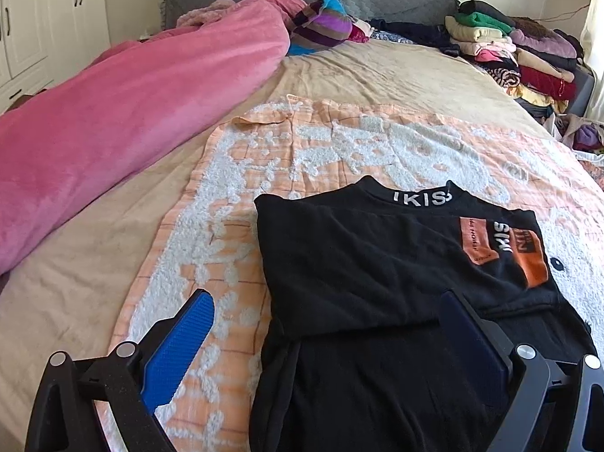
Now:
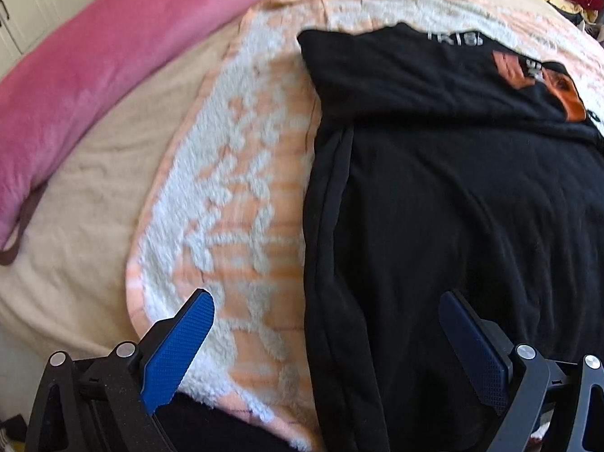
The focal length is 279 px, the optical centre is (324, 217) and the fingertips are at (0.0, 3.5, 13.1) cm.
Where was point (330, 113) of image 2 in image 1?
[279, 329]
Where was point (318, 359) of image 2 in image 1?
out of view
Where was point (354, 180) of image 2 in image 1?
[296, 404]
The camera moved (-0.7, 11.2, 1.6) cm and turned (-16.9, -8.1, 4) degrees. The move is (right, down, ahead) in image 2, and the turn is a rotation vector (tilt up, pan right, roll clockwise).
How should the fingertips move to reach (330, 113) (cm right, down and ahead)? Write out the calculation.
Same point in image 1: (279, 329)
Lens distortion: too large to triangulate
Estimated depth ~ 22.2 cm
Right of the camera ~ 0.5 cm
Down from the camera ~ -8.7 cm
Offset = (right, down, depth) - fingertips = (0.5, -8.7, 22.2) - (0.0, 3.5, 13.1) = (0.5, -12.2, 9.1) cm
Would the fingertips close on that exact spot? no
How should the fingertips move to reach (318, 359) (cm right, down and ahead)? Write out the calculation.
Same point in image 1: out of view, so can't triangulate
Estimated depth ~ 14.2 cm
Right of the camera ~ -0.4 cm
Down from the camera ~ 8.0 cm
Offset = (right, down, depth) - fingertips = (-0.4, 8.0, 14.2) - (0.0, 3.5, 13.1) = (-0.4, 4.5, 1.1) cm
Would the fingertips close on that exact spot? no
